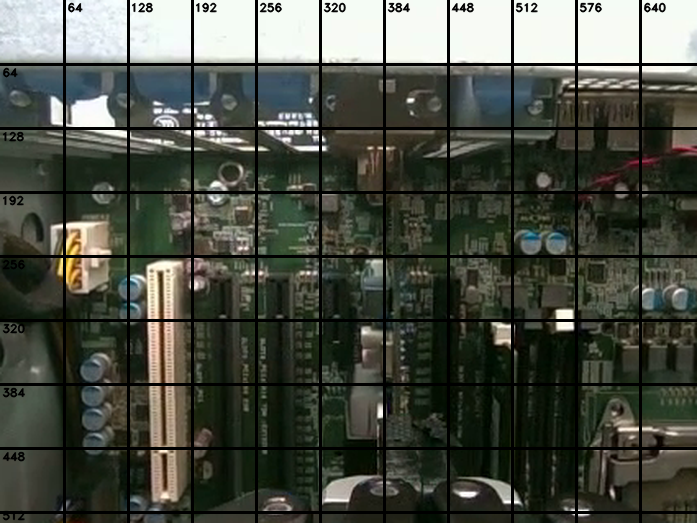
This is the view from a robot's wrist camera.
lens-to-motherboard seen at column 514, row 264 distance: 239 millimeters.
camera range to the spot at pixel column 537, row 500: 247 millimeters.
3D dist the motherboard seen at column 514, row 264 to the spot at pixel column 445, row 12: 165 millimeters.
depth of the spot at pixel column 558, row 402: 243 millimeters.
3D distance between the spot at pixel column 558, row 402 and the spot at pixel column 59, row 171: 203 millimeters.
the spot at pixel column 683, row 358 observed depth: 239 millimeters.
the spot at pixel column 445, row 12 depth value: 86 millimeters.
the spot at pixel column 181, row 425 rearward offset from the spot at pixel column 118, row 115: 111 millimeters.
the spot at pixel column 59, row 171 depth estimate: 237 millimeters.
